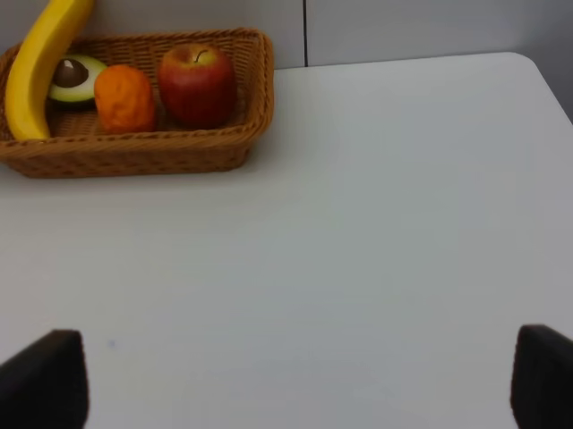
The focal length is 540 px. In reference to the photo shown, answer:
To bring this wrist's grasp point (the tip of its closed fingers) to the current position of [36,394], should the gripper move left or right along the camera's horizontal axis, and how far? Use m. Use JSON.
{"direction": "left", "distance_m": 0.049}

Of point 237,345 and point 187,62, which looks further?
point 187,62

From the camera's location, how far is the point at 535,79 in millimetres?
636

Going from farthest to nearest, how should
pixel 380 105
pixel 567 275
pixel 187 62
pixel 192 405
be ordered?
pixel 380 105, pixel 187 62, pixel 567 275, pixel 192 405

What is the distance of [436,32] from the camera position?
649 mm

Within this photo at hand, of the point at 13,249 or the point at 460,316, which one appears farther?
the point at 13,249

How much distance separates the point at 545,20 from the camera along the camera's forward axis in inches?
25.39

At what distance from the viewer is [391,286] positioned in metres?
0.444

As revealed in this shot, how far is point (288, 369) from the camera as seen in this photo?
39.8cm

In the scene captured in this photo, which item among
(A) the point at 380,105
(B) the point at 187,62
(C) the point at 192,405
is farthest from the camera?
(A) the point at 380,105

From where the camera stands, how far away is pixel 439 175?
53.2cm

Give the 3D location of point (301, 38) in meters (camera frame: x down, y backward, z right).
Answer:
(-0.212, -0.642, 0.020)

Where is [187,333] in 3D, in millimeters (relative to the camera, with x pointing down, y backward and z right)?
(91, -424, -76)

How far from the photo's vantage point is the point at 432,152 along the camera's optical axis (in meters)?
0.557

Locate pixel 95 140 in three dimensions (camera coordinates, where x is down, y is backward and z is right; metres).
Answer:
(-0.070, -0.495, -0.173)

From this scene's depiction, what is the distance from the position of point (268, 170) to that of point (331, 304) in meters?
0.175

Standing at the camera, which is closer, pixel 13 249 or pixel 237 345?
pixel 237 345

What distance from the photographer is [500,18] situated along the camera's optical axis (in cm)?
63.9

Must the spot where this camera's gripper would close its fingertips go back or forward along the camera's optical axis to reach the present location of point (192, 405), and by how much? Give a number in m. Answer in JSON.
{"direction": "forward", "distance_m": 0.264}

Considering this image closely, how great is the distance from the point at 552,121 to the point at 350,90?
8.72 inches

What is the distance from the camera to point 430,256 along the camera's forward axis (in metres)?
0.463

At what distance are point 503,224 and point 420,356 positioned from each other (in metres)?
0.159

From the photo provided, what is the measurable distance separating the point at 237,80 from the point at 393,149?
0.655ft

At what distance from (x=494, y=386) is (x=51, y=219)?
1.351ft

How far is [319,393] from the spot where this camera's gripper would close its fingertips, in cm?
28.1

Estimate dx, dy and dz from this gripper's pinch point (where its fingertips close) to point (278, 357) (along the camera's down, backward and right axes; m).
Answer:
(0.075, -0.285, -0.009)

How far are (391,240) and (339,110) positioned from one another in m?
0.201
